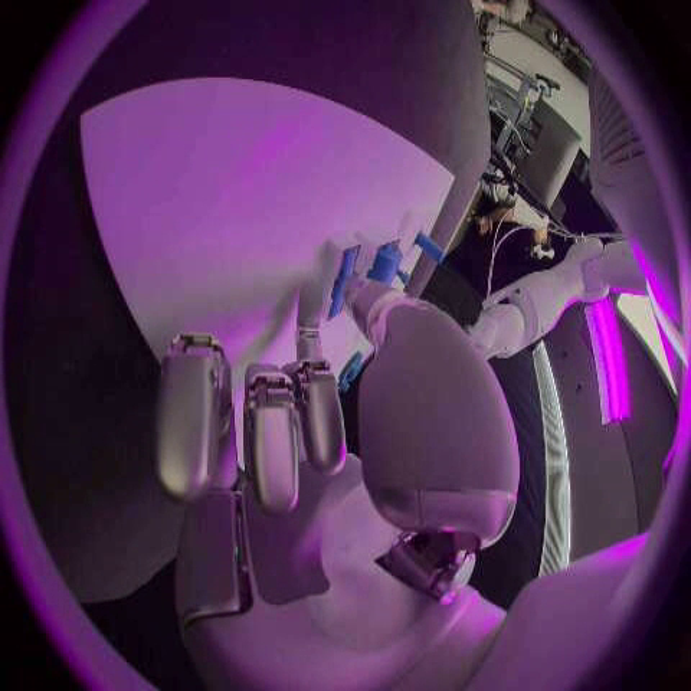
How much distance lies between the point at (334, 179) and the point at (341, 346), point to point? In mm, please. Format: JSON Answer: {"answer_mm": 189}
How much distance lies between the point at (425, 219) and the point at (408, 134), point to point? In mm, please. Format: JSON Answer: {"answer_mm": 147}
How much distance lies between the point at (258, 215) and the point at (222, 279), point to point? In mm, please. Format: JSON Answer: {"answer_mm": 28}
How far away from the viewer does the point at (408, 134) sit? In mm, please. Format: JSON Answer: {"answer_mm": 109}
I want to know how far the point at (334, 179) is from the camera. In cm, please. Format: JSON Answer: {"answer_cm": 9}
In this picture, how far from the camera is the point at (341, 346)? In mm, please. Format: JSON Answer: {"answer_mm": 266}
